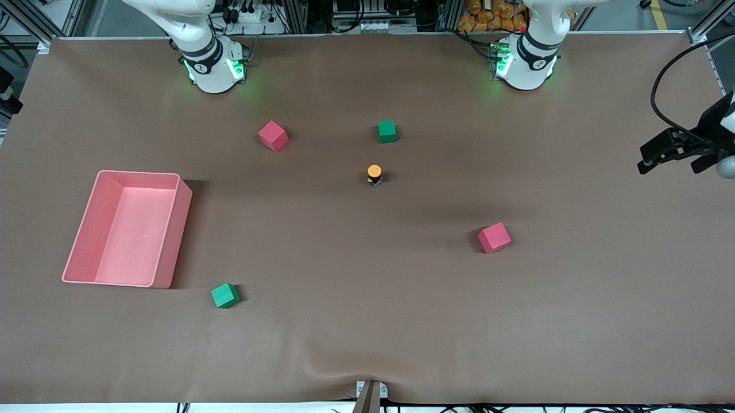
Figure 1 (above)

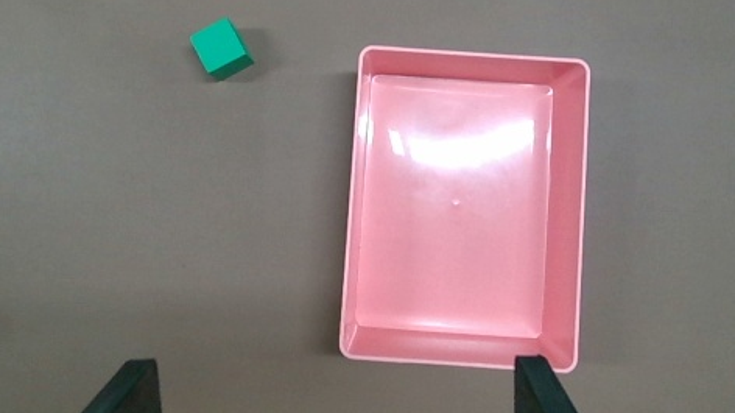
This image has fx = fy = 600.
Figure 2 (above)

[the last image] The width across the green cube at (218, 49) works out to 5.5 cm.
